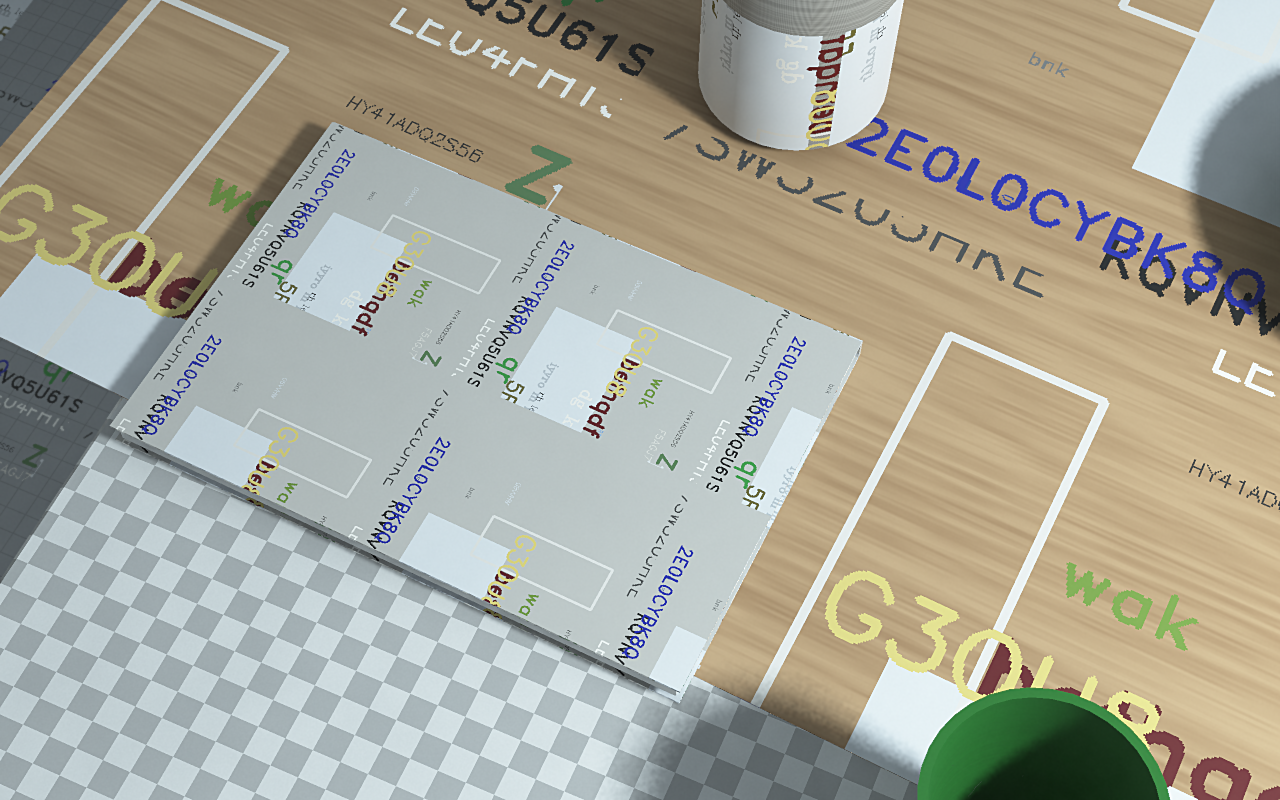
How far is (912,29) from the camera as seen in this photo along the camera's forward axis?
0.777 meters

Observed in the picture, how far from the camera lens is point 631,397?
0.678 m

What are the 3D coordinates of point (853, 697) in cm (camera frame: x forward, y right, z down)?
(63.4, 6.9, 9.6)

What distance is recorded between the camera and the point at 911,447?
681 millimetres

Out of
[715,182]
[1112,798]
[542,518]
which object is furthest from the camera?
[715,182]

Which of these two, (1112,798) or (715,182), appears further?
(715,182)

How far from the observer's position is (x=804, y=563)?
65.8cm

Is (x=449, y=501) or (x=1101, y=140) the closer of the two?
(x=449, y=501)

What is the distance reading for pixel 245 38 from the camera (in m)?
0.772

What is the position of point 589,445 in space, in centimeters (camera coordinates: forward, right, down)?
(66.9, -1.7, 1.5)

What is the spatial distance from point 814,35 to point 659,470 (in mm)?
161

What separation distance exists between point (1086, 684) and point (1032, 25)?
0.280 meters

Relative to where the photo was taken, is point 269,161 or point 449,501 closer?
point 449,501

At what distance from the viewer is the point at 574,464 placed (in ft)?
2.181

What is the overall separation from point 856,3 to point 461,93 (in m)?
0.168

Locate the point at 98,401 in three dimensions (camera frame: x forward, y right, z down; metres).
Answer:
(1.507, -0.415, 0.001)

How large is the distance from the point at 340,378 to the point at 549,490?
8.5 centimetres

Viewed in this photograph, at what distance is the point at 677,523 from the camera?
0.654 m

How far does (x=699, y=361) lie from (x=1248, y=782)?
227 mm

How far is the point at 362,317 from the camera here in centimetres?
69.4

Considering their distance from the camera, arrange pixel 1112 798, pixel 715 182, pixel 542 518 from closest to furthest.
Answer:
pixel 1112 798 < pixel 542 518 < pixel 715 182

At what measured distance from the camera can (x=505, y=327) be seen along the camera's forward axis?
27.26 inches

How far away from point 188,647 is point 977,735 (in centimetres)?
25.7
